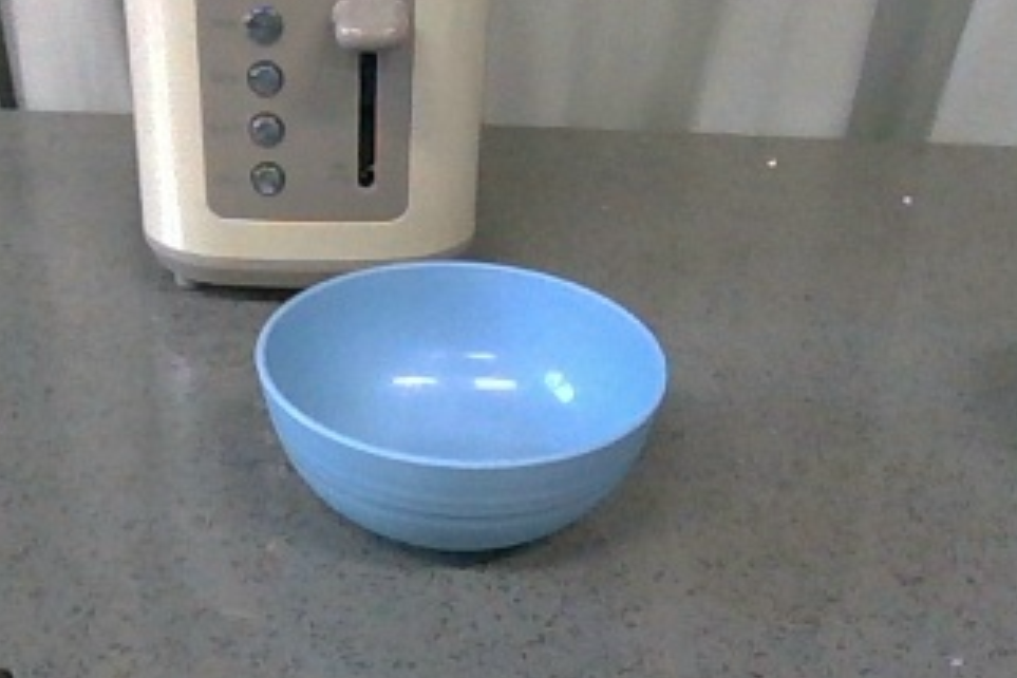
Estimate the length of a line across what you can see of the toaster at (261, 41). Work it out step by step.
Real span: about 14.2 cm
Opposite edges: (131, 41), (483, 41)
Span in the image = 483 - 131 = 352 px
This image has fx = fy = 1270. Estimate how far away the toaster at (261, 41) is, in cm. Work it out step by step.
Distance from the camera = focal length * real span / span in the image = 1270 * 14.2 / 352 = 51.2 cm
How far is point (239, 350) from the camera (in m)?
0.54
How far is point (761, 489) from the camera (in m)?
0.46
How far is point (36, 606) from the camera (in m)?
0.39
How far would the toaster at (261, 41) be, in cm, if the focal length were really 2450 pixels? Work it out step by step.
Distance from the camera = focal length * real span / span in the image = 2450 * 14.2 / 352 = 98.8 cm
